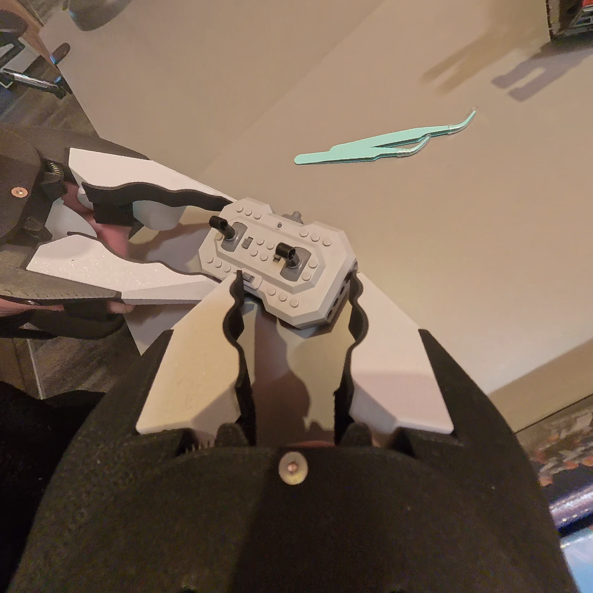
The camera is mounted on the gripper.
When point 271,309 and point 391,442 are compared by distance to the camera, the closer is point 391,442.
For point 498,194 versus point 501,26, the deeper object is point 501,26.
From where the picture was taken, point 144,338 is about 210 millimeters away.
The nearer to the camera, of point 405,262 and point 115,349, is point 405,262.
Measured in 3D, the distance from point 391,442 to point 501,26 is 295 millimeters.
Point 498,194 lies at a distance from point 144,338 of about 279 millimeters.
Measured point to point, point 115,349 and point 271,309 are 1719 millimeters apart.
